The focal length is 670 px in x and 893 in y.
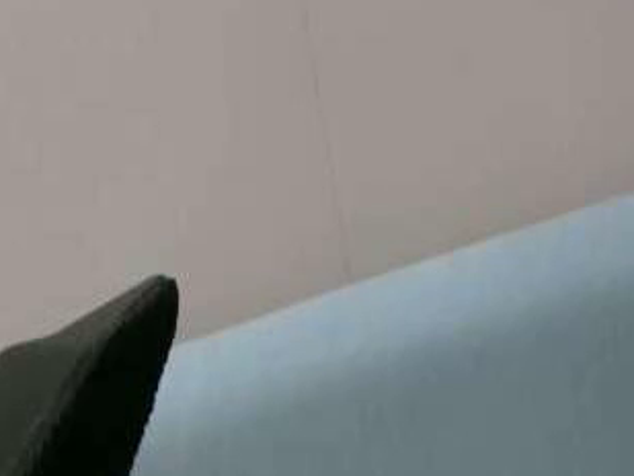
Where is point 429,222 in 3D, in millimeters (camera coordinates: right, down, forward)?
(109, -10, 631)

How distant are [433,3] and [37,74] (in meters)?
0.341

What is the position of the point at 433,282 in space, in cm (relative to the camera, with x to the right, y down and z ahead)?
(9.6, 2.7, 53.1)

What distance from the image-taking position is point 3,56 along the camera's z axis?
1.892 ft

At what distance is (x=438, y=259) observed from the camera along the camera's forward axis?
54.6cm

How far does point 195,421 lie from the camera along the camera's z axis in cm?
49.4

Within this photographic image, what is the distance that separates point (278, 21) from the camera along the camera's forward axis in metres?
0.592

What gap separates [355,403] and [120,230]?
0.248m

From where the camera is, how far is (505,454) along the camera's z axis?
504mm

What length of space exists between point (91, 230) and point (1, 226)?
7.3 centimetres

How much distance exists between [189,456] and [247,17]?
0.282m

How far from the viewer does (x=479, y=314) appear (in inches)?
20.14

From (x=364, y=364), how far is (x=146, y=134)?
0.810 feet

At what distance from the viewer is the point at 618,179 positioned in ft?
2.106

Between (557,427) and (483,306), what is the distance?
0.309 ft

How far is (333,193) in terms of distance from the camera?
2.031 feet

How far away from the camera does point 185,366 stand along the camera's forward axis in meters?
0.518

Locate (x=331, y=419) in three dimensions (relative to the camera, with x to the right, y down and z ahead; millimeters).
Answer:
(12, 104, 498)
